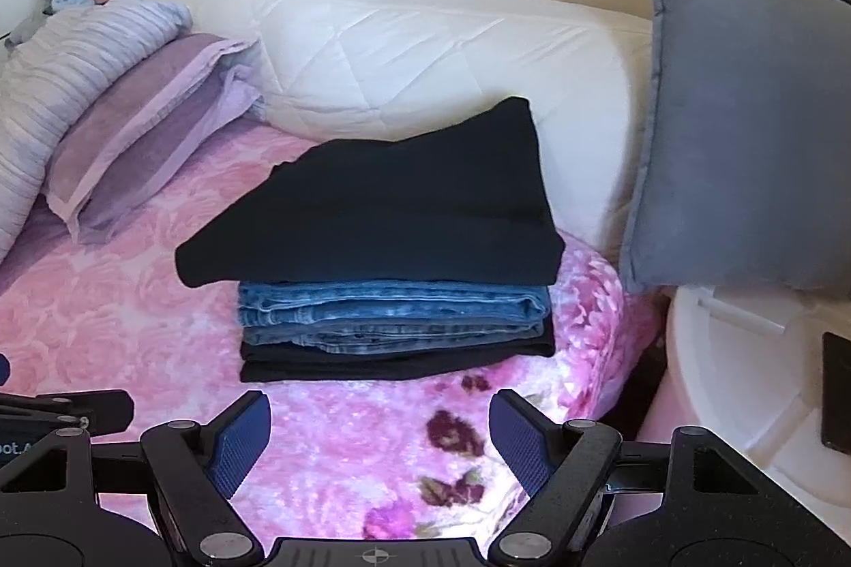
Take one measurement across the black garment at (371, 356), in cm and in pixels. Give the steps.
Real size ~ 36.1 cm
Endpoints: (241, 369), (553, 340)
Size in the image = sqrt((553 - 241)**2 + (369 - 340)**2) = 313 px
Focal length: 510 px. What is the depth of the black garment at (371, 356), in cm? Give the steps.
Distance from the camera = focal length * real size / size in the image = 510 * 36.1 / 313 = 58.8 cm
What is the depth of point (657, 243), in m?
0.555
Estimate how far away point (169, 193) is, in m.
0.858
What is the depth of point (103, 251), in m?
0.784
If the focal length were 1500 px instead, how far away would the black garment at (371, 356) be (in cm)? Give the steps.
Distance from the camera = focal length * real size / size in the image = 1500 * 36.1 / 313 = 173.0 cm
